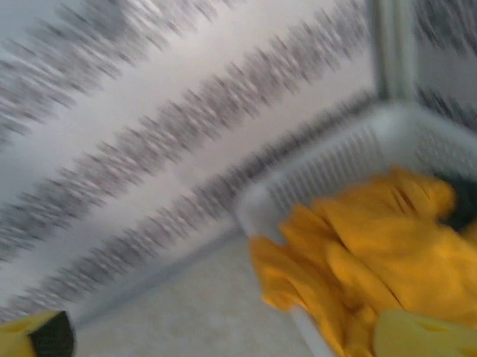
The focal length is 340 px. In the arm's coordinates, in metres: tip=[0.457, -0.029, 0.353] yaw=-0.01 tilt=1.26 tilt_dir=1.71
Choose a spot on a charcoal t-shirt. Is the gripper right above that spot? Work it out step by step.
Charcoal t-shirt: pixel (469, 204)
Spot straight below the gripper: below the image
Gap right in the image ≈ 0.166 m
Gap up in the image ≈ 0.201 m
Image right, in the arm's axes = (cos(yaw), sin(yaw)) = (cos(-0.01), sin(-0.01)) = (1.000, -0.010)
Image up, in the arm's axes = (-sin(yaw), cos(yaw)) = (0.010, 1.000)
Move = gap right × image right + gap up × image up = 0.166 × (1.000, -0.010) + 0.201 × (0.010, 1.000) = (0.168, 0.199) m
New position = tip + move = (0.457, -0.029) + (0.168, 0.199) = (0.625, 0.170) m
Length of the move = √(0.168² + 0.199²) = 0.260 m
Lined up (within 0.02 m)? 0.260 ≥ 0.02, so no
